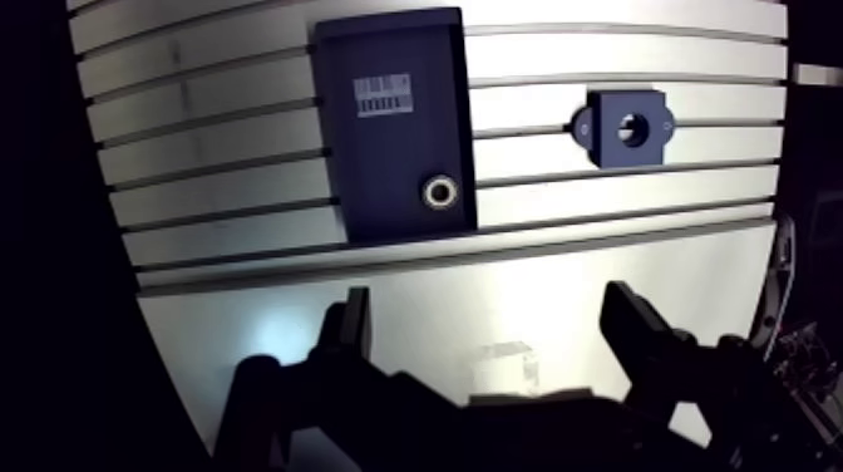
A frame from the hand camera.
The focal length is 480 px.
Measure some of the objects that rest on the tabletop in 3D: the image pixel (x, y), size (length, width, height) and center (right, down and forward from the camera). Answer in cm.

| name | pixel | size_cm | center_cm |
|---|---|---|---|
| dark blue bearing housing | [617, 128] | [11.5, 7.5, 2.4] | [20.7, -10.9, 44.2] |

